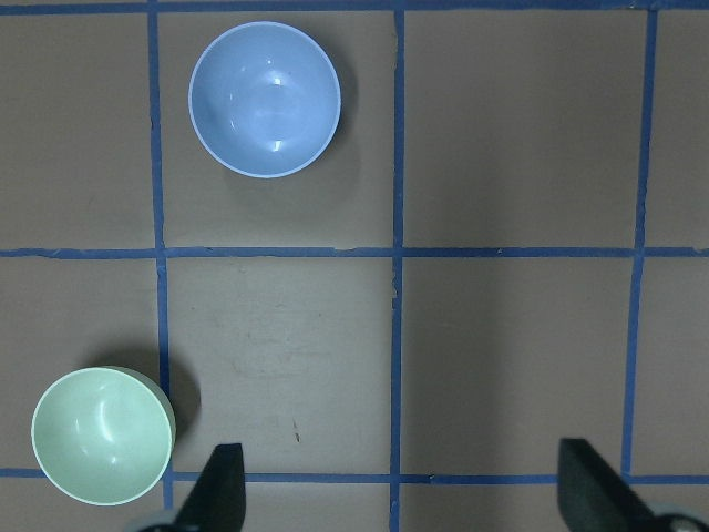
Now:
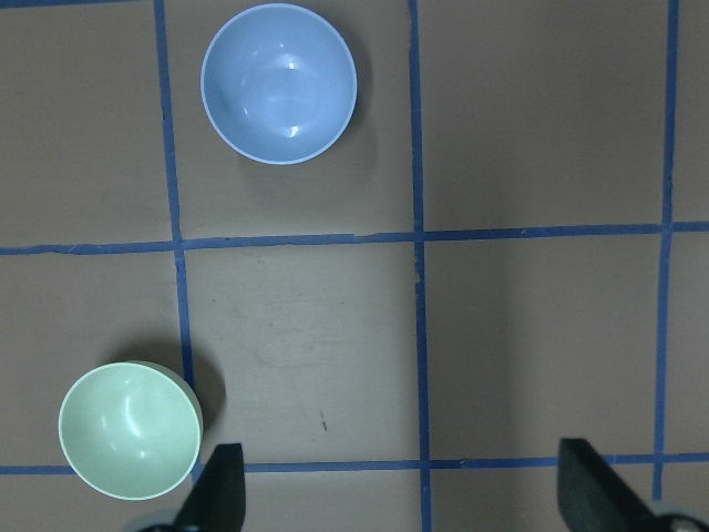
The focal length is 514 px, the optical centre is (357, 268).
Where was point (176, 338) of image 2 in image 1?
[154, 345]
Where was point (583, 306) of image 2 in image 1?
[556, 327]
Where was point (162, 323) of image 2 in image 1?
[140, 329]
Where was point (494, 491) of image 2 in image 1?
[464, 508]
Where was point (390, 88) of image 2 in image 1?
[374, 107]
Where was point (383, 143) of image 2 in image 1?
[366, 160]
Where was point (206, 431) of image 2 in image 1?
[178, 439]
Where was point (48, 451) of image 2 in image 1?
[19, 454]
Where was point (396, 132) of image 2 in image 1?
[378, 150]
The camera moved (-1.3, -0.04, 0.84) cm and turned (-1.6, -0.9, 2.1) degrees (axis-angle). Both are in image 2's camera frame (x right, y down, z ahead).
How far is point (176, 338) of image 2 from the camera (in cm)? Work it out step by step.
In image 1: (154, 345)
Lens distortion: small
With the camera's turn undone = (154, 345) rotated by (1.6, 0.9, -2.1) degrees = (167, 337)
Parallax in x = 167 − 176 = -9 px, too small to triangulate
Depth ≈ 52.8 cm
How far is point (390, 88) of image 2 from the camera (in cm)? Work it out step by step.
In image 1: (374, 107)
Lens distortion: small
With the camera's turn undone = (374, 107) rotated by (1.6, 0.9, -2.1) degrees = (376, 90)
Parallax in x = 376 − 390 = -14 px
Pixels from centre = 376 − 357 = 19 px
Depth = (focal length × move right − pixels from centre × move ahead) ÷ parallax = (514 × (-1.3) − 19 × 0.84) ÷ (-14) = (-668.2 − 15.96) ÷ (-14) = -684.16 ÷ (-14) = 48.9 cm
